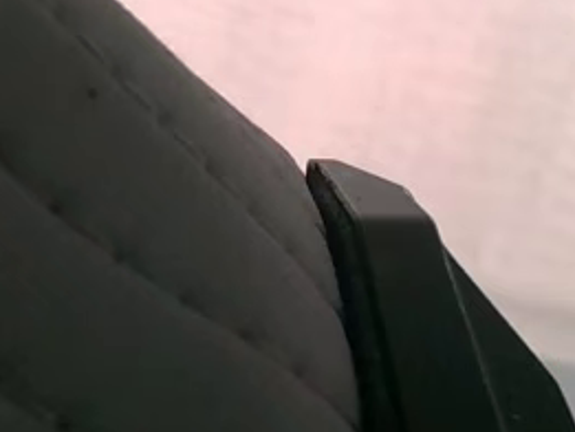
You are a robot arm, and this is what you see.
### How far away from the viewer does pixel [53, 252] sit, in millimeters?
Around 59 millimeters.

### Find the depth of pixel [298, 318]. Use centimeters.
7.2 centimeters or so.

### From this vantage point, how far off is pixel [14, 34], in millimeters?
Depth: 61 millimeters.

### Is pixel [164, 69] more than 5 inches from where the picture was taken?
no

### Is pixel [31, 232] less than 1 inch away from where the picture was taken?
no

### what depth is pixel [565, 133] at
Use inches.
Roughly 18.9 inches from the viewpoint.

